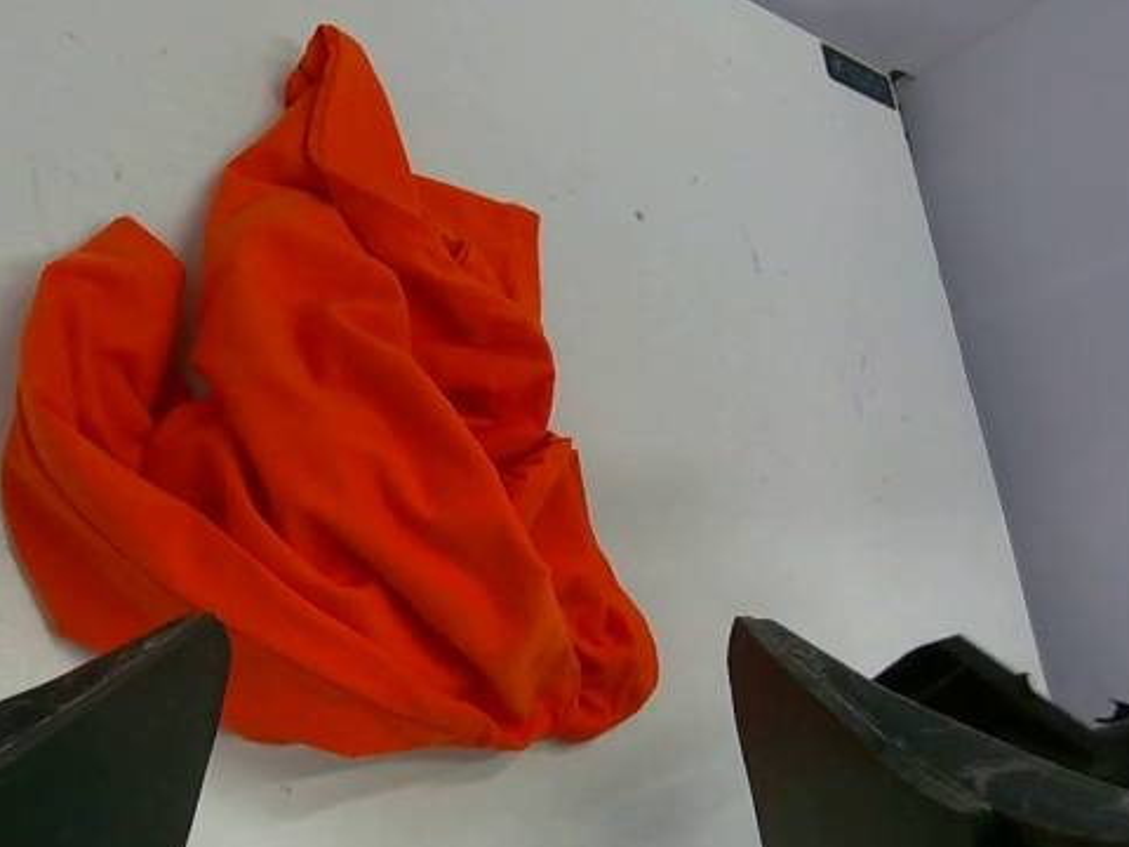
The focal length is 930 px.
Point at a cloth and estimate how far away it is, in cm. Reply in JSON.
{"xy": [365, 495], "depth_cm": 31.9}
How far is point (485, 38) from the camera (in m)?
0.515
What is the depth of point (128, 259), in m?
0.334
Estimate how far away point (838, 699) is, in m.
0.104
